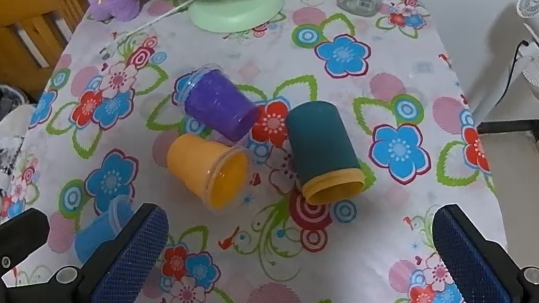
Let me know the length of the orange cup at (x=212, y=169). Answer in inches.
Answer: 3.5 in
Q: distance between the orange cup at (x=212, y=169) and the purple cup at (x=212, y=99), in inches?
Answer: 3.7 in
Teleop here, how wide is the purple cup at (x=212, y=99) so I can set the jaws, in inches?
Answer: 2.4 in
